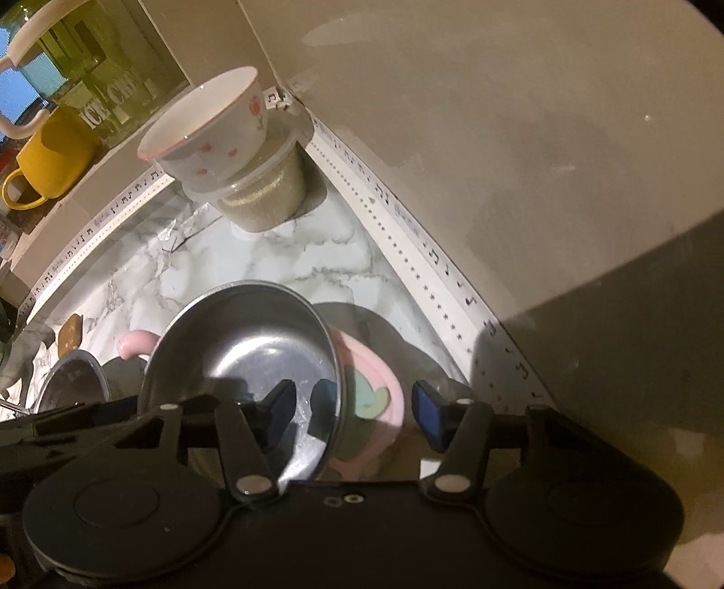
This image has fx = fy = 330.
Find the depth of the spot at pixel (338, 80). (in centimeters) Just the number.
14.0

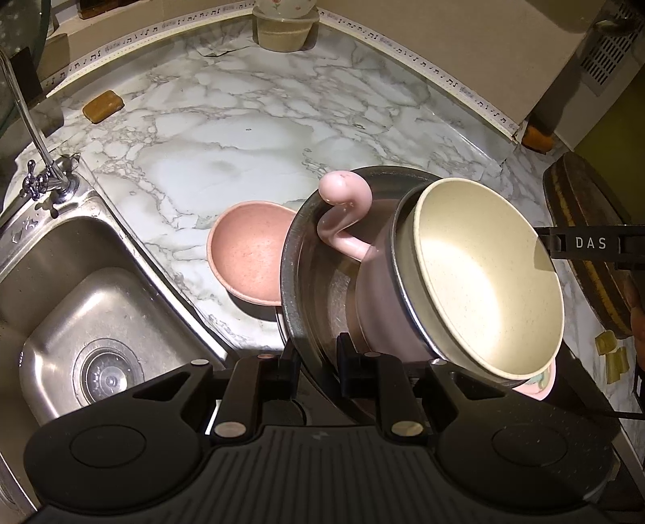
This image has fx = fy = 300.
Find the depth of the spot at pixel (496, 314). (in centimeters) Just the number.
17.6

